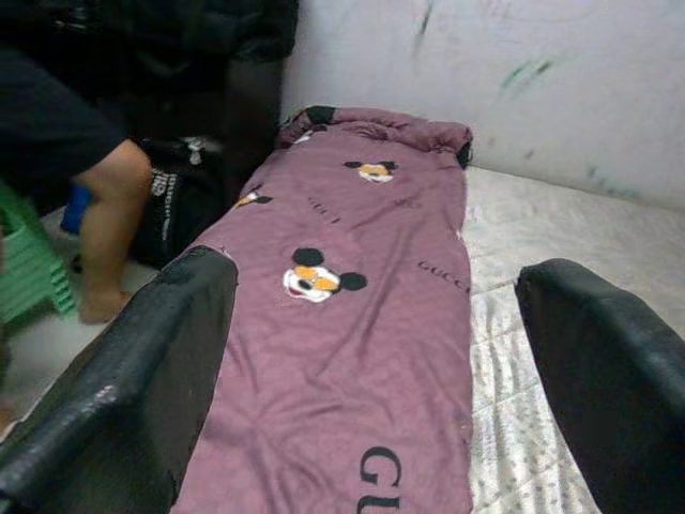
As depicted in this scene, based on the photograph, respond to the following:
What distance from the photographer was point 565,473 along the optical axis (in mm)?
515

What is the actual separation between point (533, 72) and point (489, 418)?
104.2 cm

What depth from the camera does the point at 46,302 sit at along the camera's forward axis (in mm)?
1160

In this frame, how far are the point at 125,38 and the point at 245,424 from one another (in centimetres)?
95.3

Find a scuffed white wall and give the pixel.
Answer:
(450, 64)

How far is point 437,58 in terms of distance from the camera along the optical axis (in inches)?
49.97

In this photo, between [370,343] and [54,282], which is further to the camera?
[54,282]

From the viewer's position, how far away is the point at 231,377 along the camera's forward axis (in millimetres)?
531

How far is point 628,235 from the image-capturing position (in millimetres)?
1102

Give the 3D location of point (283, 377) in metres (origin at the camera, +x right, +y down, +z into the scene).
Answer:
(-0.073, 0.154, 0.544)

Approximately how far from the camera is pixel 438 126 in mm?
1260

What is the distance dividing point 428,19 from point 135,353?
1.375 meters

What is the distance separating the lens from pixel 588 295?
7.8 cm

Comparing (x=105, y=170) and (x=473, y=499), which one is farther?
(x=105, y=170)

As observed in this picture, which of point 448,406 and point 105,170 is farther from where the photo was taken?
point 105,170

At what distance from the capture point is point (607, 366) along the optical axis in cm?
7.0

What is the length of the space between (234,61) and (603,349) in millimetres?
1122

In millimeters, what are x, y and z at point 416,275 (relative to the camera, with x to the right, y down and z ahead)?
(130, 39, 762)
